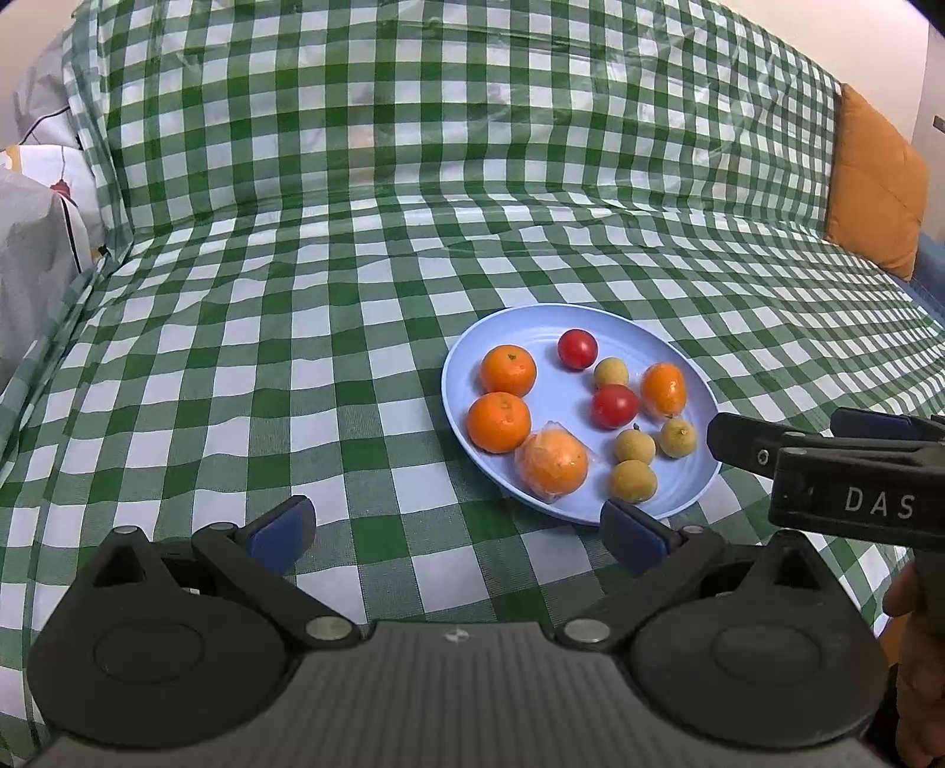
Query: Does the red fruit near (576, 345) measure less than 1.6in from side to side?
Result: Yes.
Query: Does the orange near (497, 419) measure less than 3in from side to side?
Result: Yes.
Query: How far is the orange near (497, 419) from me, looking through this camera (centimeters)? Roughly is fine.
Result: 25cm.
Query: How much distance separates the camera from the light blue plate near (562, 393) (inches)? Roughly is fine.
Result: 12in.
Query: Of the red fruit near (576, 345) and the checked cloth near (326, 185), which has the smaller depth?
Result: The red fruit.
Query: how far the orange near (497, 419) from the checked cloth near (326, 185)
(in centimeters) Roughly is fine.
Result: 42cm.
